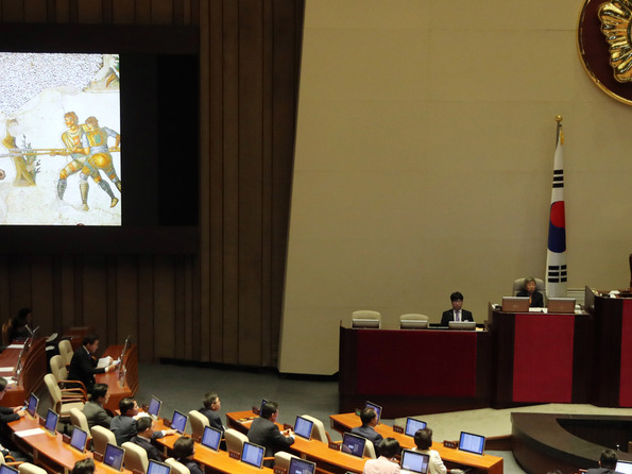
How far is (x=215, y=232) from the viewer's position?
1409 cm

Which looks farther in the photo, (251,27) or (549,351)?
(251,27)

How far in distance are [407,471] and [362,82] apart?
20.1ft

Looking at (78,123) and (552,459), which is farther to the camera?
(78,123)

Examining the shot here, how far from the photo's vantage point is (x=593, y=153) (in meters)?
12.9

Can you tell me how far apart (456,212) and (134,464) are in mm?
6604

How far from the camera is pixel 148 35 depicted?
13.4 metres

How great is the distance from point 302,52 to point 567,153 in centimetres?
379

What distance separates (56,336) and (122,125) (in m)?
3.02

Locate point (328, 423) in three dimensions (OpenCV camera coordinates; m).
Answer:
(0.15, 2.23, 11.57)

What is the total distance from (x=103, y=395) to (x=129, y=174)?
479cm

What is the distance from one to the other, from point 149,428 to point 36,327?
482 cm

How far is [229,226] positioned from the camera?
14.1 m

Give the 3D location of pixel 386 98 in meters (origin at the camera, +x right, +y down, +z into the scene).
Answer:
(0.94, -1.86, 12.95)

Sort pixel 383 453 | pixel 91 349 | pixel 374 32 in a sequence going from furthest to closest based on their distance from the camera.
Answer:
pixel 374 32 → pixel 91 349 → pixel 383 453

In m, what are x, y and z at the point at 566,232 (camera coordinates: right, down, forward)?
(3.37, -0.06, 13.02)

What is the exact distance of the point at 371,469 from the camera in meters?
7.92

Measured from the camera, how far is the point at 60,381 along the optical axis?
10.8 metres

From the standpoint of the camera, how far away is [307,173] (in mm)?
13112

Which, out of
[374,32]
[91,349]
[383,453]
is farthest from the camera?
[374,32]

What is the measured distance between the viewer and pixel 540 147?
12934 mm

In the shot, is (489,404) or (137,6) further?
(137,6)

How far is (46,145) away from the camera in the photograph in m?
13.4
